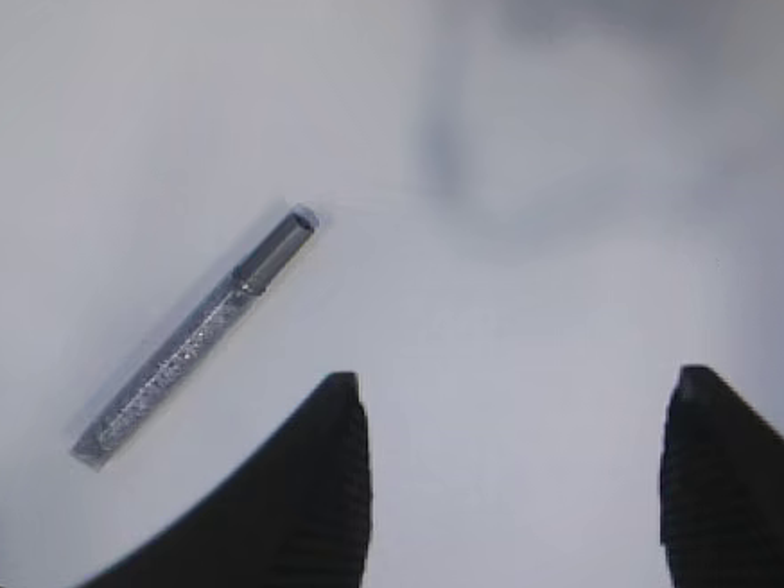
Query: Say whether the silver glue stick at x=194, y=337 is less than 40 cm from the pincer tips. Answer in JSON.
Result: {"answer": true}
